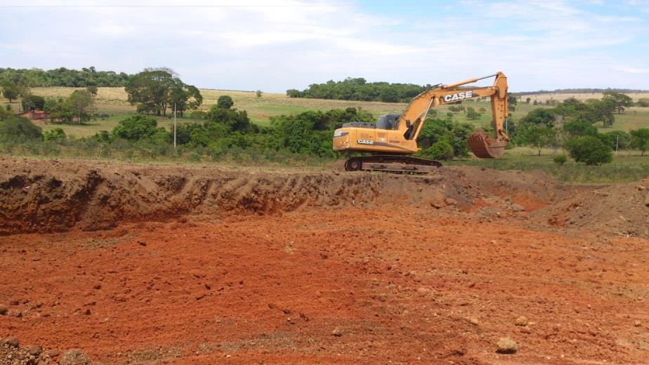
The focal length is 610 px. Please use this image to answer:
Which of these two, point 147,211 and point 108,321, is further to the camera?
point 147,211

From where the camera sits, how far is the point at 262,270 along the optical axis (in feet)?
32.1

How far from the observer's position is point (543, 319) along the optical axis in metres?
8.52

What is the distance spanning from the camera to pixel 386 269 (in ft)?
35.0

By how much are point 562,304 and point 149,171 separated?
9244mm

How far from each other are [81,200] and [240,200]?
13.5ft

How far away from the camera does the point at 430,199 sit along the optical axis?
18.5 metres

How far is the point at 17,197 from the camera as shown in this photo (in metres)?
10.9

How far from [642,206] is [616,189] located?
51.3 inches

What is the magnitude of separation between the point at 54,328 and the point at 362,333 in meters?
3.64

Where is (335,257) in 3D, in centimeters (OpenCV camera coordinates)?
(20, 139, 1132)

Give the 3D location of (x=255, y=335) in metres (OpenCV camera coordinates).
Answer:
(-0.83, 1.82, 7.30)

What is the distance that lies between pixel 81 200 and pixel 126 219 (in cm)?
101

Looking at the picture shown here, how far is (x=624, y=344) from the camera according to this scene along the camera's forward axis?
306 inches

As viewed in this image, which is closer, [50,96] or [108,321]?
[108,321]

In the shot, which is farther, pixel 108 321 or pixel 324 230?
pixel 324 230

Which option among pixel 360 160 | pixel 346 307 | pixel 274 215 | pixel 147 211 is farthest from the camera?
pixel 360 160

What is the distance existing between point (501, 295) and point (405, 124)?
12.2 meters

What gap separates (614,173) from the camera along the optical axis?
1077 inches

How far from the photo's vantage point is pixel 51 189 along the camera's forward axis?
11.2m

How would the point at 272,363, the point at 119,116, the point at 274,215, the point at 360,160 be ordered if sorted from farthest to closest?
the point at 119,116, the point at 360,160, the point at 274,215, the point at 272,363

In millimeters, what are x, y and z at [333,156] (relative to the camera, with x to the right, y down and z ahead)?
(472, -1277, 30438)

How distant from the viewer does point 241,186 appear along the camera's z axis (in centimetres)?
1512
